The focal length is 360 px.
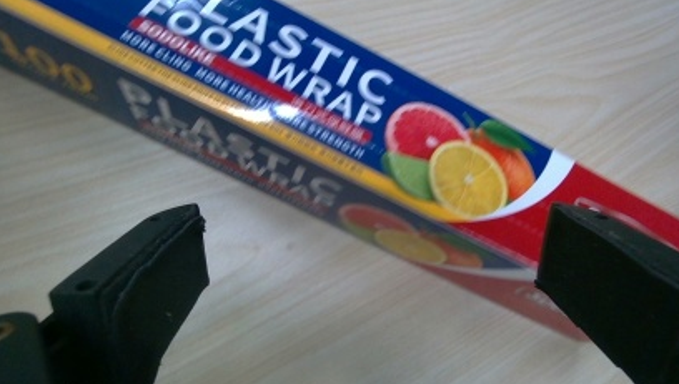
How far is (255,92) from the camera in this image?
0.117m

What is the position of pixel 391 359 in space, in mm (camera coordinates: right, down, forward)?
(23, 72, 155)

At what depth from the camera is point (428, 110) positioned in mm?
132

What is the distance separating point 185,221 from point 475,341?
14.4 centimetres

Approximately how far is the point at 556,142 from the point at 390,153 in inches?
5.77

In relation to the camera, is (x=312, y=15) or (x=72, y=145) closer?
(x=72, y=145)

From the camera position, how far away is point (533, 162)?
0.459 feet

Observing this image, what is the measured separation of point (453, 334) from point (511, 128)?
95mm

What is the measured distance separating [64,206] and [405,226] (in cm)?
13.4

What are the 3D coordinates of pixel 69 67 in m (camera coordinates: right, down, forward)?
(-0.096, -0.044, 0.127)

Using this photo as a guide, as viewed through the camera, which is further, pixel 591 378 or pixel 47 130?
pixel 591 378

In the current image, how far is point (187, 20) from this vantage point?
11.8 cm

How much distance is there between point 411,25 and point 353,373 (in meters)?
0.188

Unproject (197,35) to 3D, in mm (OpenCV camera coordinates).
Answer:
(-47, -51, 118)

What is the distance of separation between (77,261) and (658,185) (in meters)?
0.317

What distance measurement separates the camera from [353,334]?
0.154 meters

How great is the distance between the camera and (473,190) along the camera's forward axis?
0.129m

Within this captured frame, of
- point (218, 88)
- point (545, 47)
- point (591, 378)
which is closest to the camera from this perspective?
point (218, 88)

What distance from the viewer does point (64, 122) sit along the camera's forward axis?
0.489 ft

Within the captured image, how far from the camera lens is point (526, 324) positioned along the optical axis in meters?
0.176

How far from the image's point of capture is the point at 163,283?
0.236ft

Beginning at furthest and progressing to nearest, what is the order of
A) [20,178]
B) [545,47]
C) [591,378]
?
[545,47] > [591,378] > [20,178]

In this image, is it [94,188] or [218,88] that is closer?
[218,88]
